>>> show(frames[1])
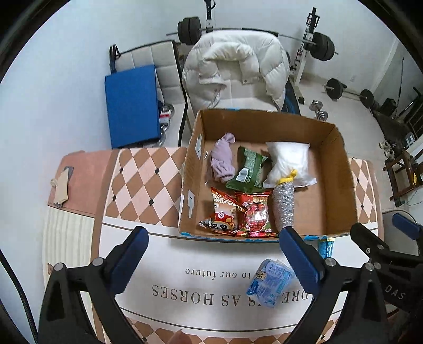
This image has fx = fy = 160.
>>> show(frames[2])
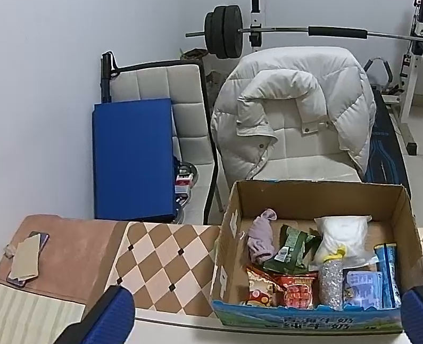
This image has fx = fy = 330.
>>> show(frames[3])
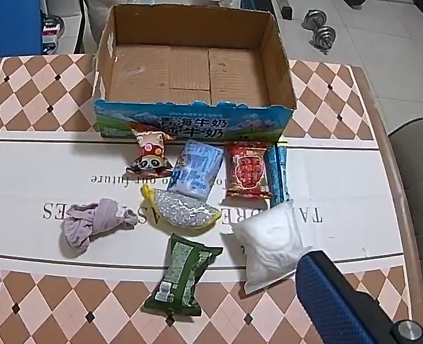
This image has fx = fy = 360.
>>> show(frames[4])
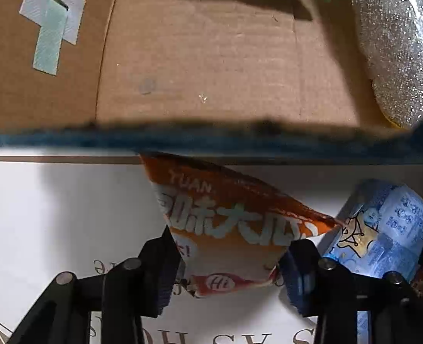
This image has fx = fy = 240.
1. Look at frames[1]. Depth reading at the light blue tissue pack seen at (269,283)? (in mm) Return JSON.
{"estimate_mm": 258}
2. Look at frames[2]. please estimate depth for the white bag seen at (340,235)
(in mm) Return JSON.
{"estimate_mm": 537}
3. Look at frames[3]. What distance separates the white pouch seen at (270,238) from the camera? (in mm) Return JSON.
{"estimate_mm": 515}
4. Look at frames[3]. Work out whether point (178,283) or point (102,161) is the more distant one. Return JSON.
{"estimate": "point (102,161)"}
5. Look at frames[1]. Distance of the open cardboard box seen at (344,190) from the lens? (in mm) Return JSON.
{"estimate_mm": 264}
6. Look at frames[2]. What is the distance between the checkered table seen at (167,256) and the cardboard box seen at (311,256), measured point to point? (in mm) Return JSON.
{"estimate_mm": 288}
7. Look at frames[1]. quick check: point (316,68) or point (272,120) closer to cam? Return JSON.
{"estimate": "point (272,120)"}
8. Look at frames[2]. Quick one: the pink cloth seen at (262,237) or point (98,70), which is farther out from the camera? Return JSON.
{"estimate": "point (98,70)"}
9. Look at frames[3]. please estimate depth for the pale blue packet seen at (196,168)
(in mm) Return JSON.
{"estimate_mm": 582}
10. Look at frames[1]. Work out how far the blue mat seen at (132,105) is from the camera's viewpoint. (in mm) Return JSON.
{"estimate_mm": 701}
